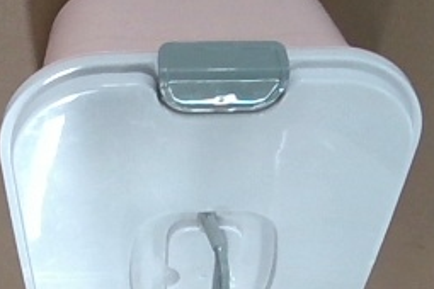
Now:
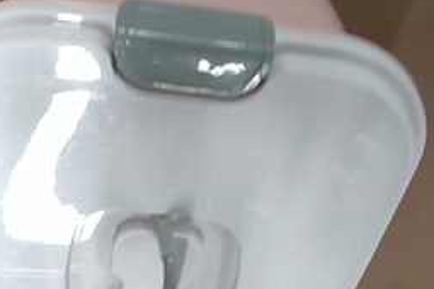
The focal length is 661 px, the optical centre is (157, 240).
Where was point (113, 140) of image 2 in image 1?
[162, 157]
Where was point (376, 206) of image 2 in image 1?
[388, 181]
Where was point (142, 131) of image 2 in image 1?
[186, 147]
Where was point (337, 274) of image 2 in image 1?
[361, 242]
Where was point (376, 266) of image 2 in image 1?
[393, 228]
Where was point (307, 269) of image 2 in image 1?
[335, 241]
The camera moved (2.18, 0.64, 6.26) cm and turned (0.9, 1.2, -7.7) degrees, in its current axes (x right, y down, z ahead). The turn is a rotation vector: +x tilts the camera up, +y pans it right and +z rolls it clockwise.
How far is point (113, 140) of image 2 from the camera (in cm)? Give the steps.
Same point in image 1: (162, 157)
Lens distortion: small
Without the rotation = (162, 157) rotated by (-0.9, -1.2, 7.7) degrees = (159, 168)
Shift in x = 159 - 113 = 46 px
Pixels from centre = 159 - 157 = 2 px
Depth = (focal length * move right - pixels from centre * move ahead) / shift = (661 * 2.18 - 2 * 6.26) / 46 = (1440.98 - 12.52) / 46 = 1428.46 / 46 = 31.1 cm
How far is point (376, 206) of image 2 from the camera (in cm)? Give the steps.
Same point in image 1: (388, 181)
Lens distortion: small
Without the rotation = (388, 181) rotated by (-0.9, -1.2, 7.7) degrees = (377, 222)
Shift in y = 222 - 206 = 16 px
Pixels from centre = 222 - 240 = -18 px
Depth = (focal length * move down - pixels from centre * move ahead) / shift = (661 * 0.64 - (-18) * 6.26) / 16 = (423.04 - (-112.68)) / 16 = 535.72 / 16 = 33.5 cm
